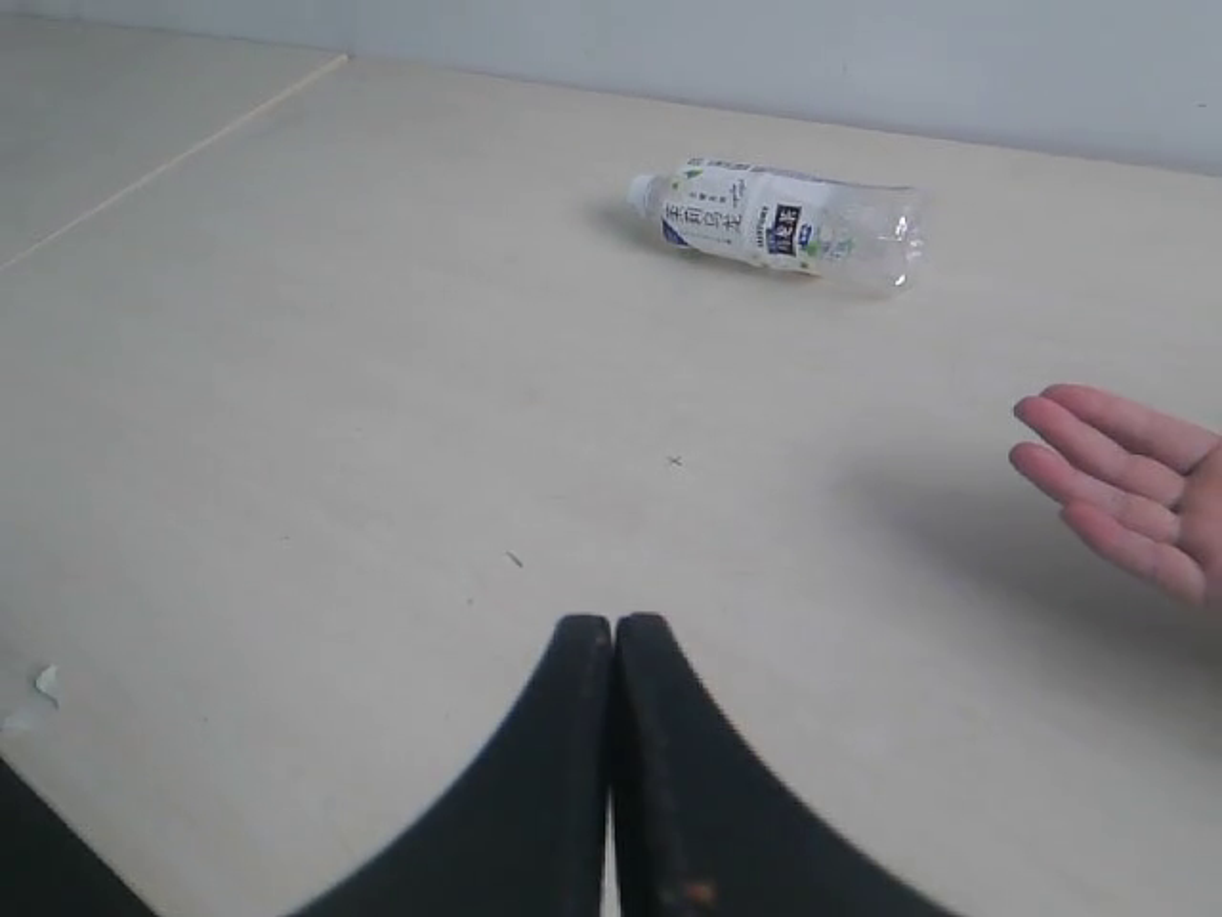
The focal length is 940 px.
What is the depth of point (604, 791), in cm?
9.5
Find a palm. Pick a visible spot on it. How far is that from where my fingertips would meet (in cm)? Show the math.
Where the fingertips would meet: at (619, 687), depth ≈ 12.0 cm
Palm: at (1135, 472), depth ≈ 36.3 cm
Forward = object depth - fingertip depth = 36.3 - 12.0 = 24.3 cm
Right of the fingertips ≈ 20.0 cm
Down from the fingertips ≈ -1.5 cm
Straight-line distance = √(forward² + right² + down²) = √(24.3² + 20.0² + (-1.5)²) = 31.5 cm
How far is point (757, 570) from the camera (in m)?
0.469
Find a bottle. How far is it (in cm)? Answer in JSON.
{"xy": [757, 214], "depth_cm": 59.2}
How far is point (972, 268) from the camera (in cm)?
59.8
